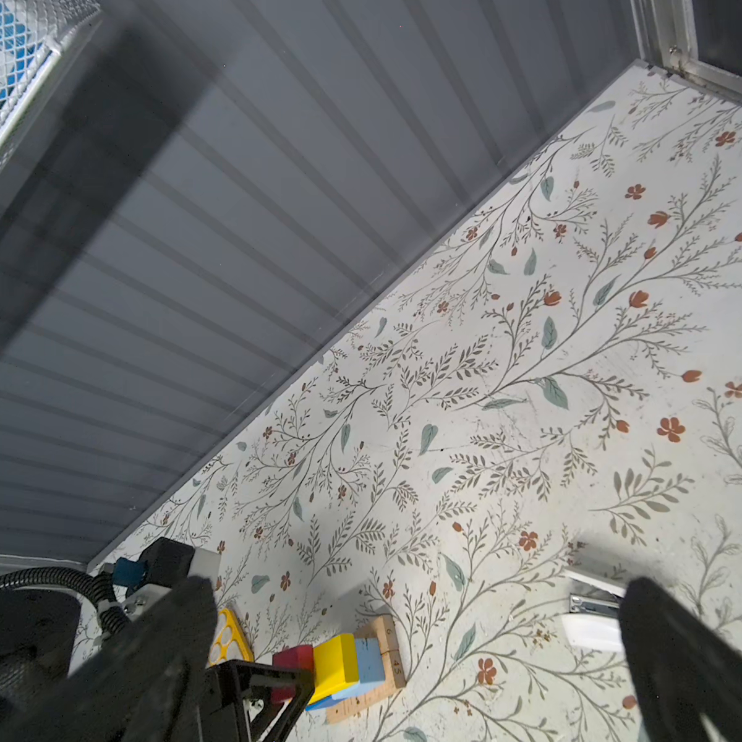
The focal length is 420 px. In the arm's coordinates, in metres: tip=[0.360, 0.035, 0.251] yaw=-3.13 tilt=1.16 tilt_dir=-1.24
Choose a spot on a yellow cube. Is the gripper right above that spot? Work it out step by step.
Yellow cube: at (334, 658)
Where the gripper would land: (639, 634)
Gap right in the picture ≈ -0.202 m
Gap up in the picture ≈ -0.010 m
Picture right, in the arm's axes = (cos(yaw), sin(yaw)) = (cos(-3.13), sin(-3.13)) = (-1.000, -0.012)
Picture up, in the arm's axes = (-sin(yaw), cos(yaw)) = (0.012, -1.000)
Move = gap right × picture right + gap up × picture up = -0.202 × (-1.000, -0.012) + (-0.010) × (0.012, -1.000) = (0.202, 0.012) m
Goal = tip + move = (0.360, 0.035) + (0.202, 0.012) = (0.562, 0.047) m
Length of the move = √(0.202² + 0.012²) = 0.202 m
Lined up (within 0.02 m)? 0.202 ≥ 0.02, so no
